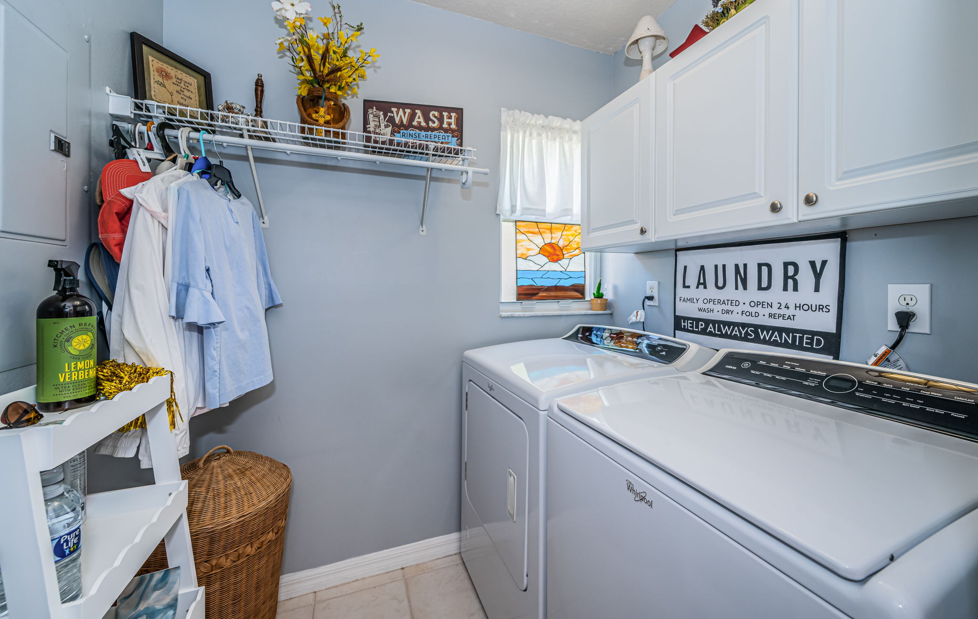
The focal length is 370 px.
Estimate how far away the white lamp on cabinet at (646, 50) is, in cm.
155.1
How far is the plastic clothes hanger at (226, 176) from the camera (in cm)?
138.3
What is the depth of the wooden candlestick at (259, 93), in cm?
153.2
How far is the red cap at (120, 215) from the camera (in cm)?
107.9
